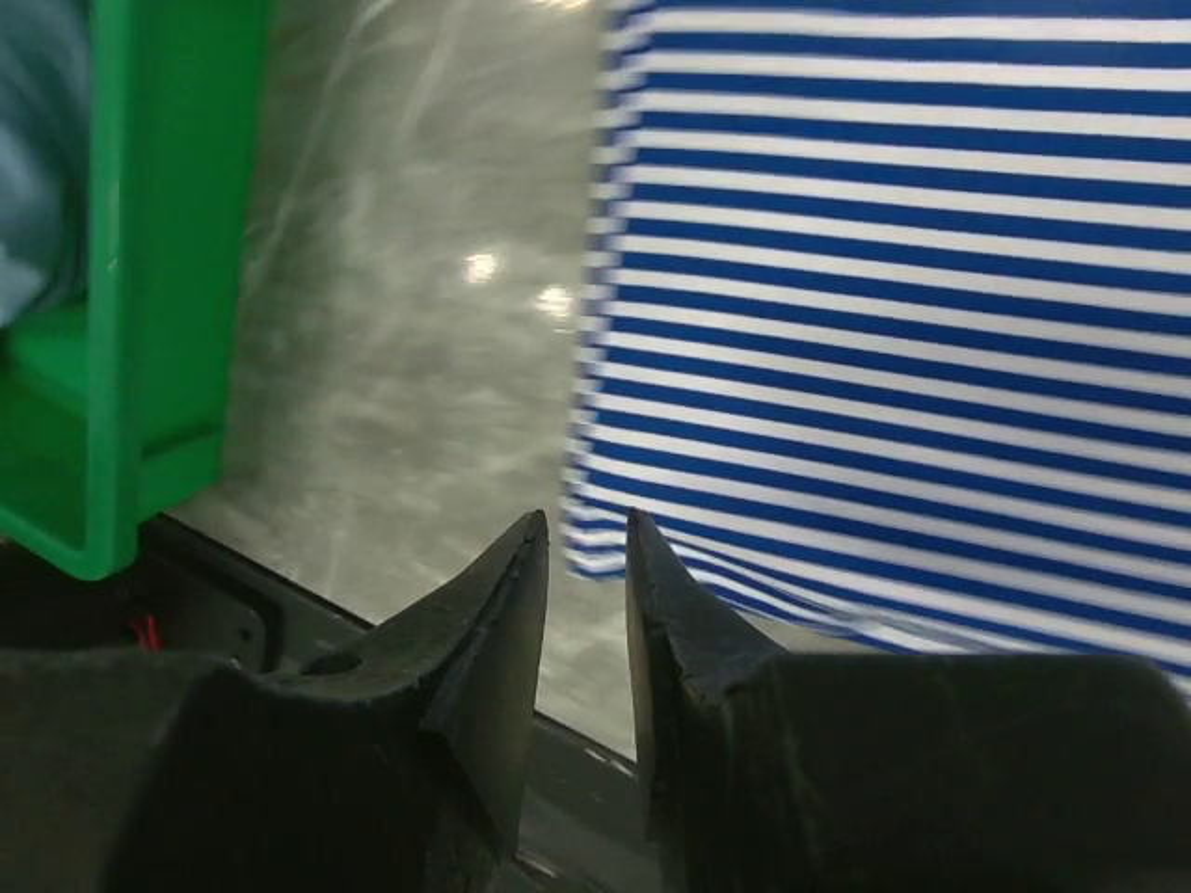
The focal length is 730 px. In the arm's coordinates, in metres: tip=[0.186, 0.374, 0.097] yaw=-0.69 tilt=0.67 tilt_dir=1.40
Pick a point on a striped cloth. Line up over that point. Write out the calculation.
Striped cloth: at (886, 339)
Where the gripper would land: (697, 423)
Gap right in the image ~ 0.052 m
Gap up in the image ~ 0.030 m
Image right, in the arm's axes = (cos(yaw), sin(yaw)) = (cos(-0.69), sin(-0.69)) = (0.771, -0.637)
Image up, in the arm's axes = (-sin(yaw), cos(yaw)) = (0.637, 0.771)
Move = gap right * image right + gap up * image up = 0.052 * (0.771, -0.637) + 0.030 * (0.637, 0.771) = (0.059, -0.010) m
Goal = tip + move = (0.186, 0.374) + (0.059, -0.010) = (0.245, 0.364) m
Distance to move = sqrt(0.059**2 + (-0.010)**2) = 0.060 m
Lined up to begin with (within 0.02 m)? 0.060 >= 0.02, so no
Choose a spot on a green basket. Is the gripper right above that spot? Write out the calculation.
Green basket: at (114, 380)
Where the gripper would land: (697, 423)
Gap right in the image ~ -0.166 m
Gap up in the image ~ 0.014 m
Image right, in the arm's axes = (cos(yaw), sin(yaw)) = (cos(-0.69), sin(-0.69)) = (0.771, -0.637)
Image up, in the arm's axes = (-sin(yaw), cos(yaw)) = (0.637, 0.771)
Move = gap right * image right + gap up * image up = -0.166 * (0.771, -0.637) + 0.014 * (0.637, 0.771) = (-0.119, 0.117) m
Goal = tip + move = (0.186, 0.374) + (-0.119, 0.117) = (0.067, 0.491) m
Distance to move = sqrt((-0.119)**2 + 0.117**2) = 0.167 m
Lined up (within 0.02 m)? 0.167 >= 0.02, so no
